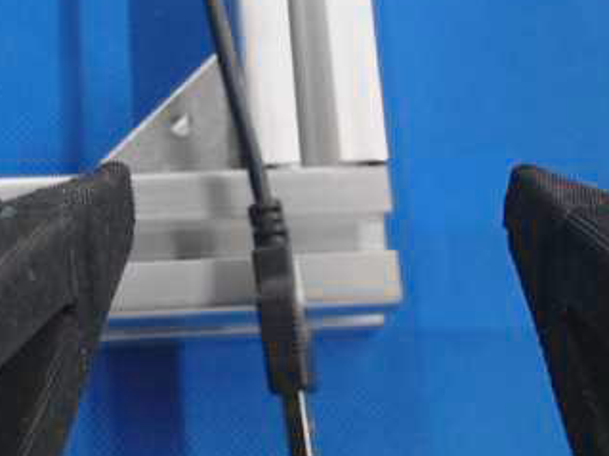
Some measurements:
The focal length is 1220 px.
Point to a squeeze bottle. Can't see any squeeze bottle.
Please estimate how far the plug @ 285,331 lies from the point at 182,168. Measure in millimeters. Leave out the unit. 51
